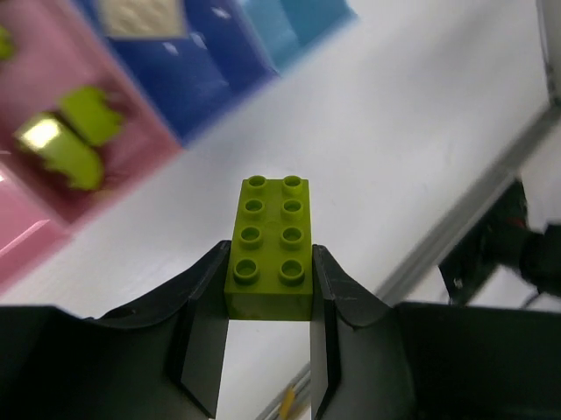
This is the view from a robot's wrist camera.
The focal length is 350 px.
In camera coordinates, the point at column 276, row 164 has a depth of 0.308 m.
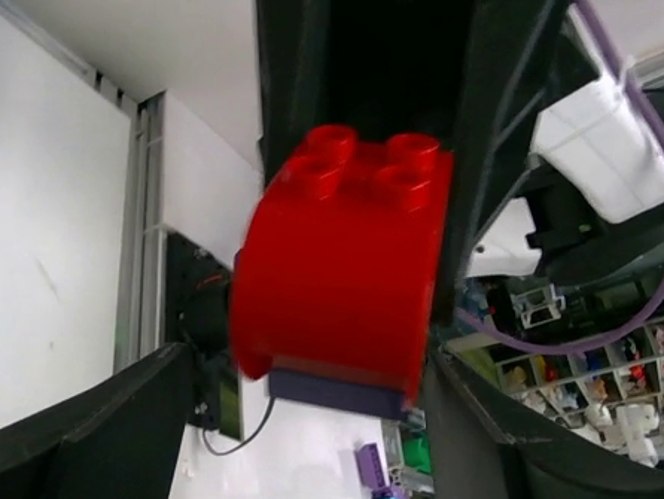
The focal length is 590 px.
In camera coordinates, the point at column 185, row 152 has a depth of 0.681 m.
